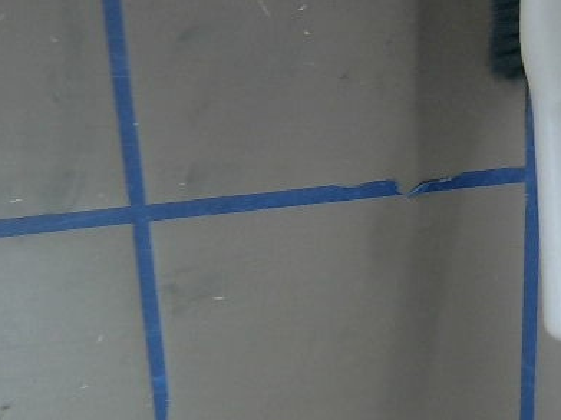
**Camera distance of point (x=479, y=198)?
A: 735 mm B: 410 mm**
B

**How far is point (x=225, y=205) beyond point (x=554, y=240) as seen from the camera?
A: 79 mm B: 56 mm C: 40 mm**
B

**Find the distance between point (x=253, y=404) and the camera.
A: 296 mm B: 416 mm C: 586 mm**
B

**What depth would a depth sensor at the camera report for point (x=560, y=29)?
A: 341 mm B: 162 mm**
A

